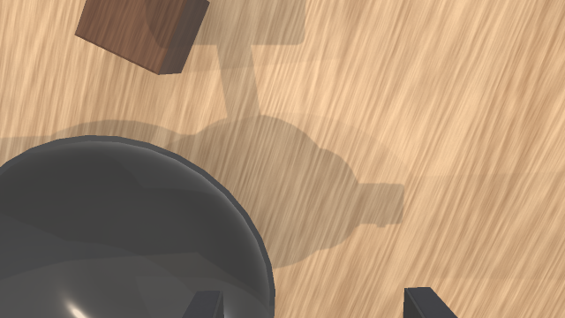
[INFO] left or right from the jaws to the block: left
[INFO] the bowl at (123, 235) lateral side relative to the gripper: left
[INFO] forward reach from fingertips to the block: 6.5 cm
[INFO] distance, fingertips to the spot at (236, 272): 11.1 cm
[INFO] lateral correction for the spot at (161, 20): left 6.6 cm
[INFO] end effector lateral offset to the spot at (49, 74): left 14.6 cm
